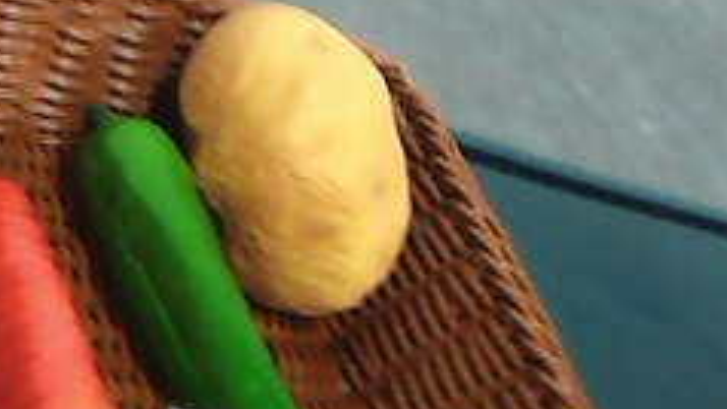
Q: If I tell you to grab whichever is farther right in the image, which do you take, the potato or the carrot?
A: the potato
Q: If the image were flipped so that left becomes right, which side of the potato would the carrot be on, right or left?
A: right
